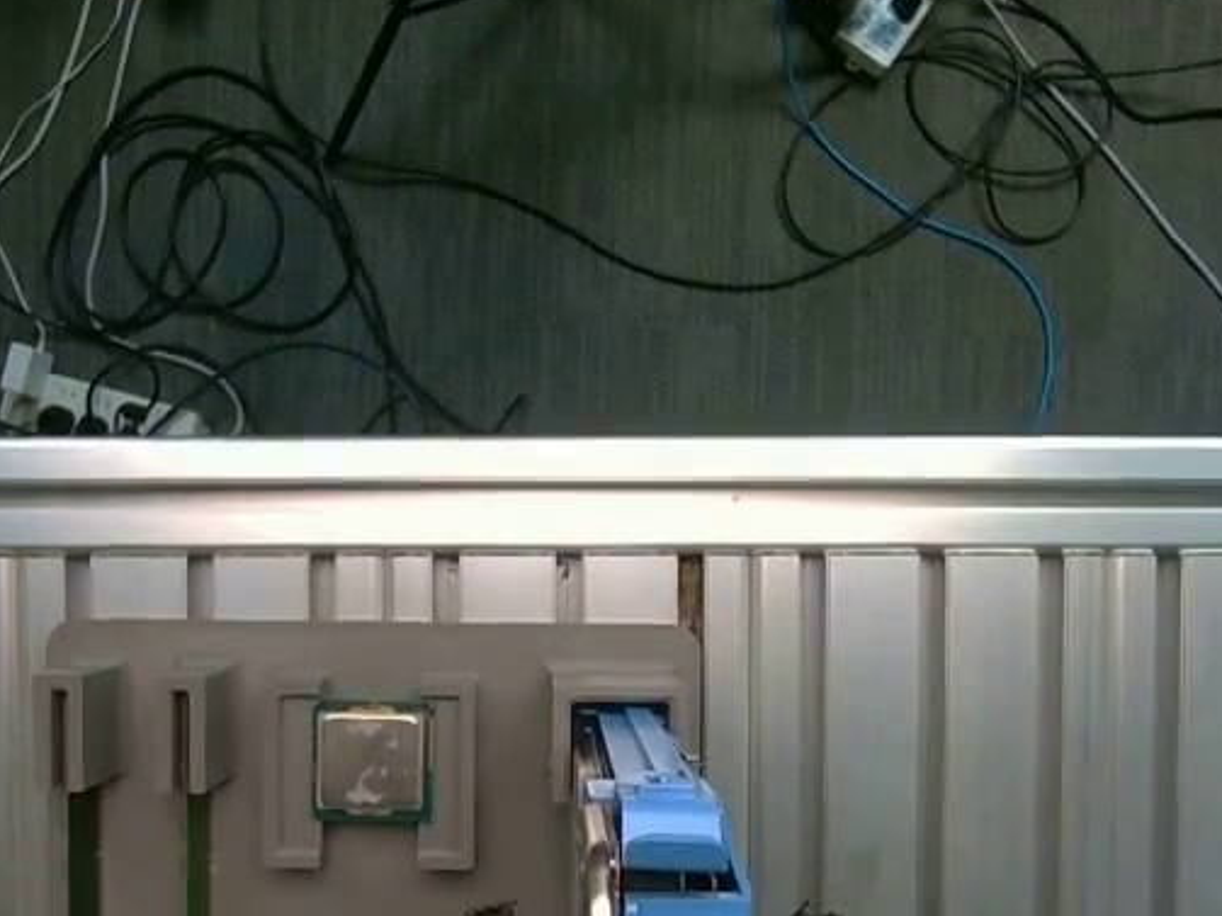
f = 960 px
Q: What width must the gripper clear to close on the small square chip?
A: 1.3 inches
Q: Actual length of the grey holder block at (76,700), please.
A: 1.5 inches
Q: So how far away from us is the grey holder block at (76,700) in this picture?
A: 11.0 inches
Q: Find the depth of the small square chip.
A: 11.5 inches
